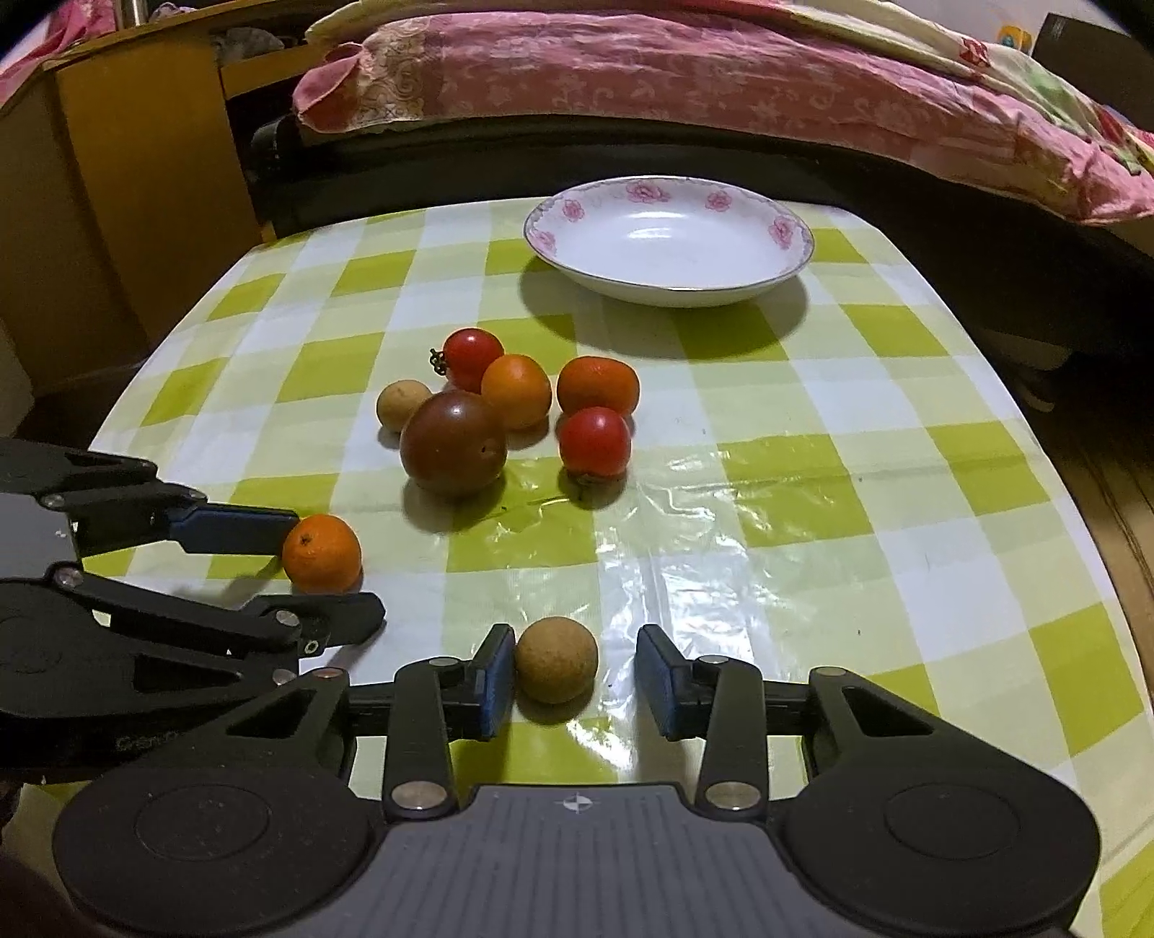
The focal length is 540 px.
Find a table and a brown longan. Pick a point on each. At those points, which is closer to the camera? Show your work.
Table: pixel (829, 505), depth ≈ 19.9 cm
Brown longan: pixel (555, 659), depth ≈ 14.8 cm
Depths: 14.8 < 19.9
Closer to the camera: brown longan
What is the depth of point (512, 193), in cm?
39.2
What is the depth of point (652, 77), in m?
0.318
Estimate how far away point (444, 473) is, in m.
0.193
